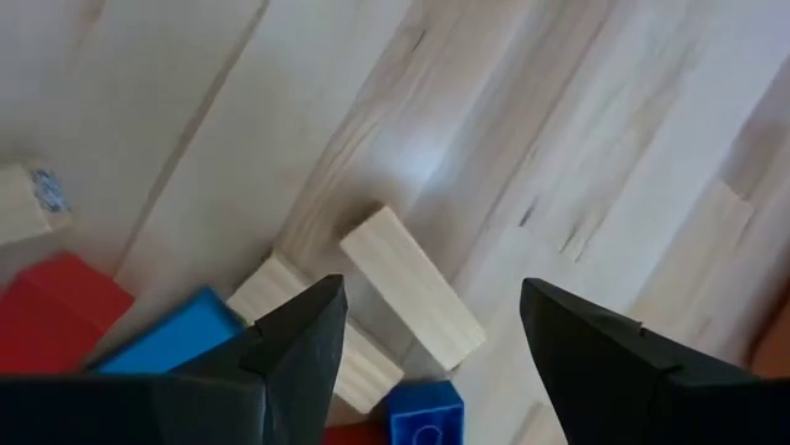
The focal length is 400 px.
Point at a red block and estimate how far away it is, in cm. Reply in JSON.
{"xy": [56, 303], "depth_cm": 12.8}
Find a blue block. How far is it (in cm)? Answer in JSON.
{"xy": [179, 336], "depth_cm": 14.5}
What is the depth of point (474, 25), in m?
0.166
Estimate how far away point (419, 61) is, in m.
0.163
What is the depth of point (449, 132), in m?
0.172
